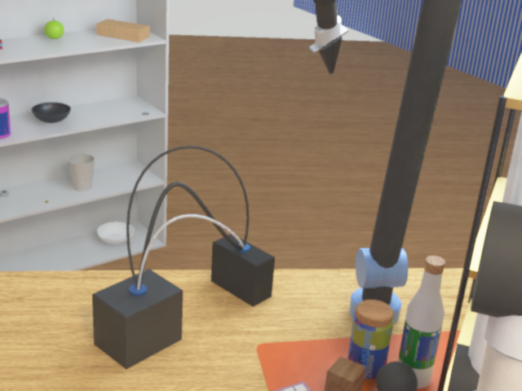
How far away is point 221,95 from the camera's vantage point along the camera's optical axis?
442.1 centimetres

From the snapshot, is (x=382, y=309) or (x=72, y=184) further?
(x=72, y=184)

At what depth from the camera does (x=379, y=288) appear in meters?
1.451

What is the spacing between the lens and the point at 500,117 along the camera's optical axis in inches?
40.74

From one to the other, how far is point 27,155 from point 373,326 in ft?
5.719

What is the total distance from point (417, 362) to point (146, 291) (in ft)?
1.518

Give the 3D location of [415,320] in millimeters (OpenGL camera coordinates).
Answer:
(247, -200, -1270)

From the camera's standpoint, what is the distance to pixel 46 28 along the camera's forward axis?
8.136 ft

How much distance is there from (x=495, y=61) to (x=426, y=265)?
395.1cm

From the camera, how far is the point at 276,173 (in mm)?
3554

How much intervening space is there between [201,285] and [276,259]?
135.2 centimetres

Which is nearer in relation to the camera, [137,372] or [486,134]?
[137,372]

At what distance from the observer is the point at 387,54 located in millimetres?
5352

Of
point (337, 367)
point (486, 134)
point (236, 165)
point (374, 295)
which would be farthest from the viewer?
point (486, 134)

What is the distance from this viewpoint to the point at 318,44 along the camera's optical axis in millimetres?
1719

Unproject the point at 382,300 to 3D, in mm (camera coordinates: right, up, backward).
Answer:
(223, -193, -1462)

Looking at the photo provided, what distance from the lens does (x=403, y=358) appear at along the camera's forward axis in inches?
51.75
